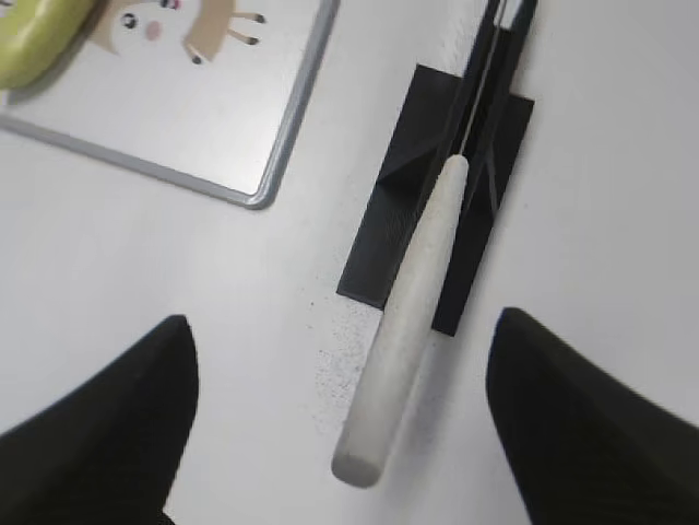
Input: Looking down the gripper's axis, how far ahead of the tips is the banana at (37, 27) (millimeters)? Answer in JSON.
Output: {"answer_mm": 267}
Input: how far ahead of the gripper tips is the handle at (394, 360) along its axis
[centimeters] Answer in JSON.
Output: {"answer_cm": 5.9}
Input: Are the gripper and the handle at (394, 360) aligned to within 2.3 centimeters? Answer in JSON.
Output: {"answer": false}
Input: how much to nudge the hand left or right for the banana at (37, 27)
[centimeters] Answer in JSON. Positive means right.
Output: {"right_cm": -18.7}
